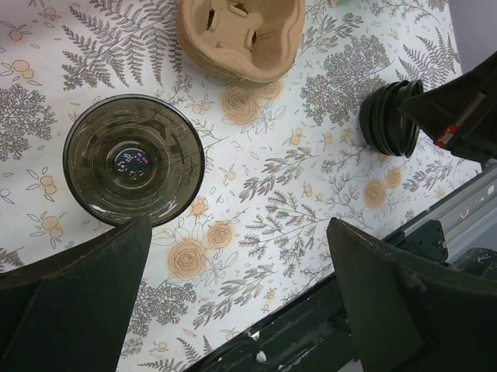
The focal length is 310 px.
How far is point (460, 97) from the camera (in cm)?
26.4
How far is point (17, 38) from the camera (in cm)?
24.5
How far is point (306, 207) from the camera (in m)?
0.365
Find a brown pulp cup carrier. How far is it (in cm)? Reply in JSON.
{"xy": [242, 42], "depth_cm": 29.1}
